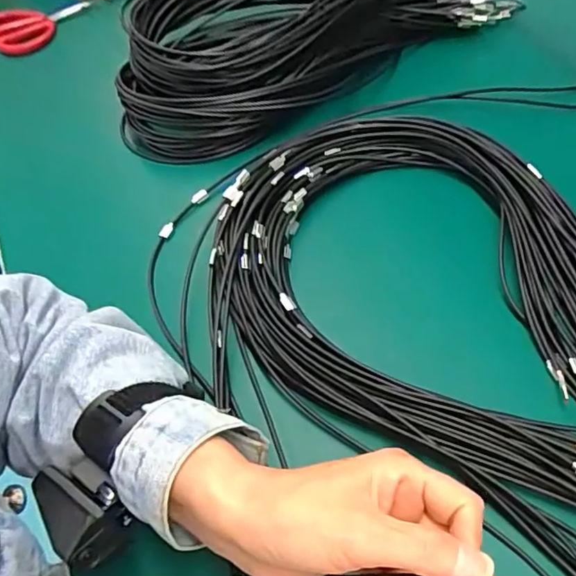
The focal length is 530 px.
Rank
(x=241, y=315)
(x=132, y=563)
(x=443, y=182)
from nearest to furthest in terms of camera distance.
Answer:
(x=132, y=563), (x=241, y=315), (x=443, y=182)

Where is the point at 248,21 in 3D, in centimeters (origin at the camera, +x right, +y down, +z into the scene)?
(-3.6, -30.6, 67.8)

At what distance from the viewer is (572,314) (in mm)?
386

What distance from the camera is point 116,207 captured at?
0.908m

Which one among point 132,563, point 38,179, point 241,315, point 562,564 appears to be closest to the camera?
point 562,564

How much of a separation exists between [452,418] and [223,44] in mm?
520

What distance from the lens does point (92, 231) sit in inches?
36.53

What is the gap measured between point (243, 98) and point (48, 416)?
37.3 cm

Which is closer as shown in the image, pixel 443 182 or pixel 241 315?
pixel 241 315

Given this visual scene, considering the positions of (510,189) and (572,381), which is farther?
(510,189)

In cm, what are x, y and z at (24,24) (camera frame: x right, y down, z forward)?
(-31.5, -32.3, 78.8)

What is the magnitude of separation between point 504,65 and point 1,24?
632mm

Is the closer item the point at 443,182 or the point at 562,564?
the point at 562,564

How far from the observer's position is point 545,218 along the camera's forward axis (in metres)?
0.421

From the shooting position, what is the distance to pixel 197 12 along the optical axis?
0.671 m

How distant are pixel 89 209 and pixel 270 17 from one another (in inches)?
16.40

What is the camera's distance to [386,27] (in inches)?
25.86

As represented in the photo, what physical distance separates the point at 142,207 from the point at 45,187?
139 mm

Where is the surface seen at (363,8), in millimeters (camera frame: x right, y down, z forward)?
(95, -315, 639)

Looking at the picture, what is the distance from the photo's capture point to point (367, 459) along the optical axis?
0.768 feet

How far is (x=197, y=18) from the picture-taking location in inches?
26.43

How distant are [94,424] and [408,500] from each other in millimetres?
171

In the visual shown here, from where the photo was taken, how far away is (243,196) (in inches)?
19.72
